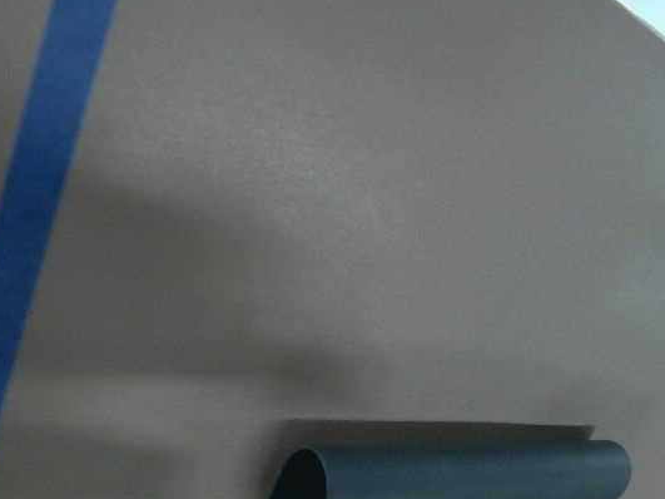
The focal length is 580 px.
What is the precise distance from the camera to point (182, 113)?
123mm

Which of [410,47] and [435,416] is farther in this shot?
[435,416]

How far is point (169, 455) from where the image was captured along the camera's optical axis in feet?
0.521

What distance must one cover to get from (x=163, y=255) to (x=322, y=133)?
0.156ft

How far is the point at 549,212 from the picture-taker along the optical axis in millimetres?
195

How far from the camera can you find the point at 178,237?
134 millimetres

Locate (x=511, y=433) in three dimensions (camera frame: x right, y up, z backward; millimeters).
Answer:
(75, -77, -240)

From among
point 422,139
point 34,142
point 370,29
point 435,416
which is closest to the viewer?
point 34,142

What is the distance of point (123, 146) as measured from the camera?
0.395 feet

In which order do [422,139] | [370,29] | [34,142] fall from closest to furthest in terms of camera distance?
[34,142], [370,29], [422,139]

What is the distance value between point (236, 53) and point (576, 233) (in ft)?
0.466

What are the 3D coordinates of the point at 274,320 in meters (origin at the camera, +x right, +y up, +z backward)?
(-0.016, -0.019, -0.157)

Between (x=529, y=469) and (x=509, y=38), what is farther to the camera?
(x=529, y=469)

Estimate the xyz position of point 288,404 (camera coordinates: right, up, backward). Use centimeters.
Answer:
(-1.3, -4.6, -17.2)

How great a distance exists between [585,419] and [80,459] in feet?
0.722

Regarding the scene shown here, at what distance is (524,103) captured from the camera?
0.169m

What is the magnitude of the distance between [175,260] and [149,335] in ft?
0.067

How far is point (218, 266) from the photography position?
0.468 feet

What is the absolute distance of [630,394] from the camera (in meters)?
0.282

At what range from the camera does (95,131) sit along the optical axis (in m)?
0.116

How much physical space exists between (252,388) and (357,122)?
0.079 metres
